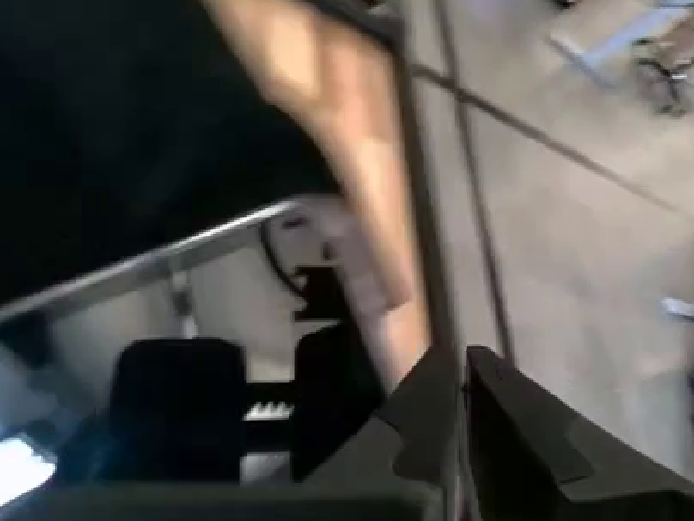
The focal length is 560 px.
Between point (686, 318) and point (499, 520), the greater distance from the camera belongs to point (686, 318).
Looking at point (579, 286) and point (626, 255), what sits nearer the lens is point (579, 286).
Along the camera's viewing axis, point (440, 465) is 0.06m out.
Ranking point (626, 300) and point (574, 447) by depth, the farther comes out as point (626, 300).
